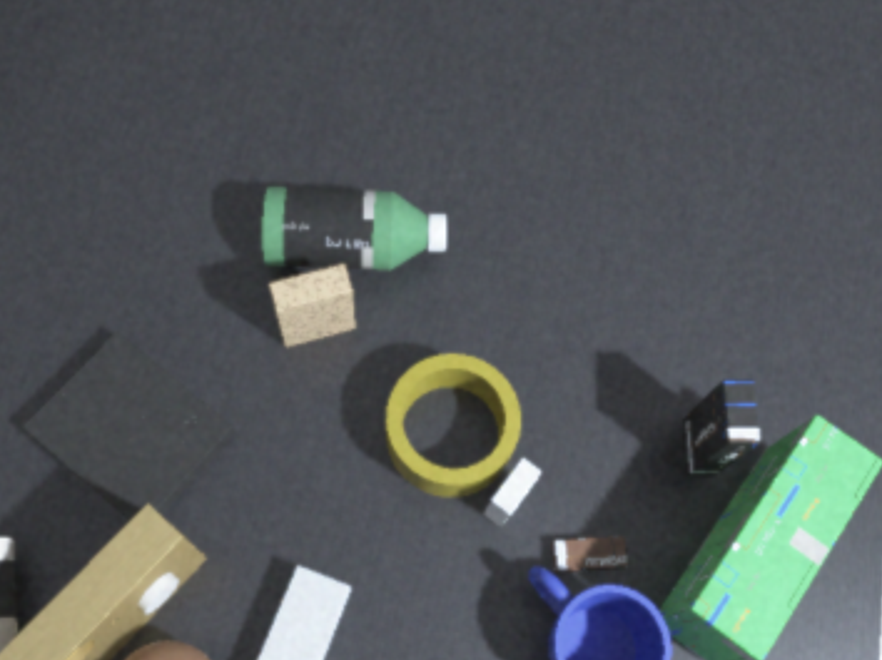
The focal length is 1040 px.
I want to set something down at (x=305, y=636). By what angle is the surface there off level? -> 0 degrees
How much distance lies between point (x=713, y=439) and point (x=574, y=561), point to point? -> 5 inches
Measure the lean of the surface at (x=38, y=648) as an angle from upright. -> 90 degrees
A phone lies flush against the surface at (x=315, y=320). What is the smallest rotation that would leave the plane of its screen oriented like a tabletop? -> 90 degrees
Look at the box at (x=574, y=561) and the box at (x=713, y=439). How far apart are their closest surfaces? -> 3 inches
